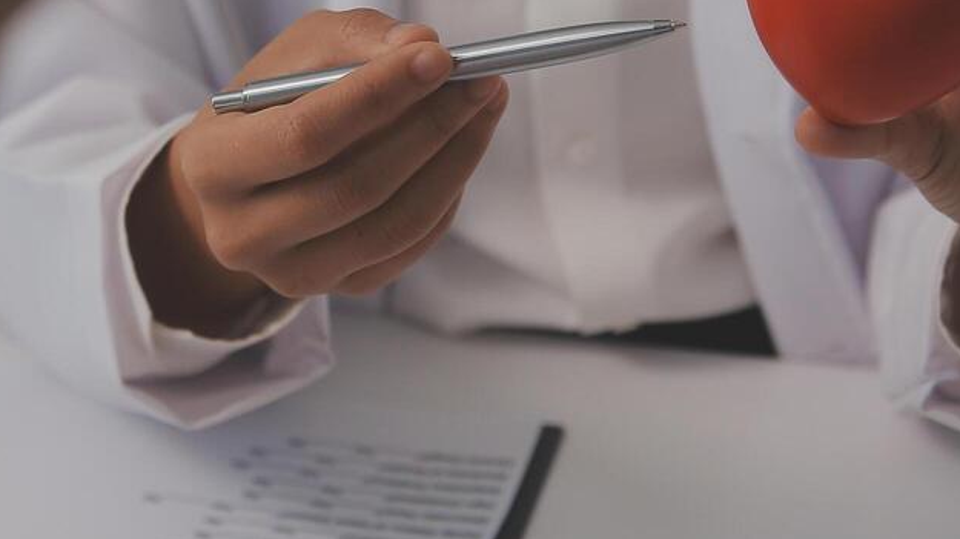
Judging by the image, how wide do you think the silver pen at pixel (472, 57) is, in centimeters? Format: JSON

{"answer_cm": 0.9}

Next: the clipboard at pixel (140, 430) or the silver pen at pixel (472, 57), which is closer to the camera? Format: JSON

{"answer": "silver pen"}

